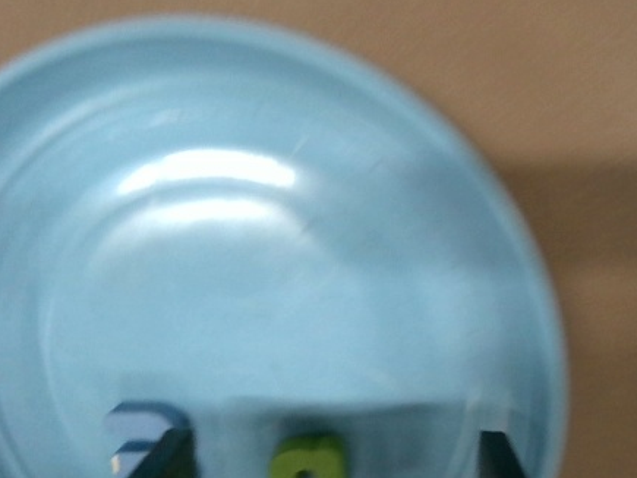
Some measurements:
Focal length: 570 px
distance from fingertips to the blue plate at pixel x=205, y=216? 8.4 cm
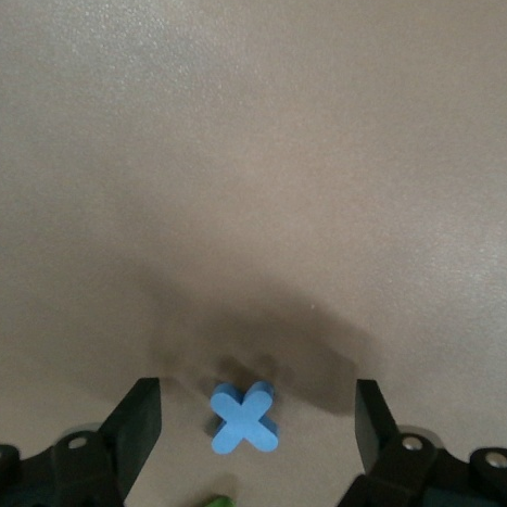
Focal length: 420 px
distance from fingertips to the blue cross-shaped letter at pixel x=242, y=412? 1.5 cm
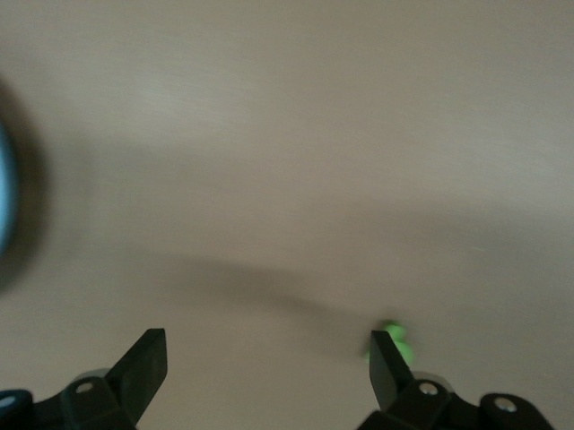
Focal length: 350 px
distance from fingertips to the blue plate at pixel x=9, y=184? 20.0 cm
